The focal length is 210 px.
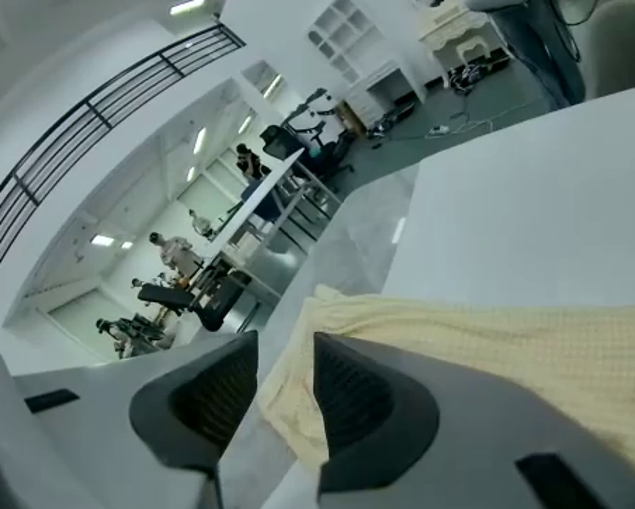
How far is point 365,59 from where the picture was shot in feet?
8.06

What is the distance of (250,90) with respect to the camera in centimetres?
302.8

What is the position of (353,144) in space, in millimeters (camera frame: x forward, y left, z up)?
(3247, -633, 1813)

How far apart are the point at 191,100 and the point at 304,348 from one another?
12.520 ft

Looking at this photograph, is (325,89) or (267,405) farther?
(325,89)

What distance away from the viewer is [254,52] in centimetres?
298.7

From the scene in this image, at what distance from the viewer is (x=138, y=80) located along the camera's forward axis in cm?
196.8

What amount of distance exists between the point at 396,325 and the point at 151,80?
14.260 ft

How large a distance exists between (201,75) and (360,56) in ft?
8.59

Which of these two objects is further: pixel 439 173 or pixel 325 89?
pixel 325 89

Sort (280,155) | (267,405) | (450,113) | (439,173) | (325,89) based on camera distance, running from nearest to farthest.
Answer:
1. (267,405)
2. (439,173)
3. (450,113)
4. (280,155)
5. (325,89)

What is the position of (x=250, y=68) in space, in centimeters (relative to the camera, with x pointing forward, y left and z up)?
(303.7, 119.0, 357.2)

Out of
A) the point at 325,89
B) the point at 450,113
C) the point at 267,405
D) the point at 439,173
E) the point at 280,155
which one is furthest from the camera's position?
the point at 325,89

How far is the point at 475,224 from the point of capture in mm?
244

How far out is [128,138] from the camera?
1967mm

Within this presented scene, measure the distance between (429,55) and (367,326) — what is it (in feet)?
11.43

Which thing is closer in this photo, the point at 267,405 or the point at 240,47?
the point at 267,405

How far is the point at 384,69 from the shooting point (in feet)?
7.38

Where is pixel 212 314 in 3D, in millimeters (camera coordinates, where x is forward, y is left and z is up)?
(1489, 788, -475)

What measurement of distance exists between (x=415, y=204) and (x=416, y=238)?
3.02 inches

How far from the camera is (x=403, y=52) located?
7.165 ft

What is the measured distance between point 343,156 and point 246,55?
283.8 cm

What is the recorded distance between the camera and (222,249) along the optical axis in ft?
4.61
